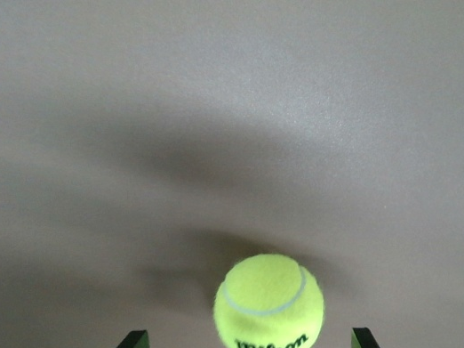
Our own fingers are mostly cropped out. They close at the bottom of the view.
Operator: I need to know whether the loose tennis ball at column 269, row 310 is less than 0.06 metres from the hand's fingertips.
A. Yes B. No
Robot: A
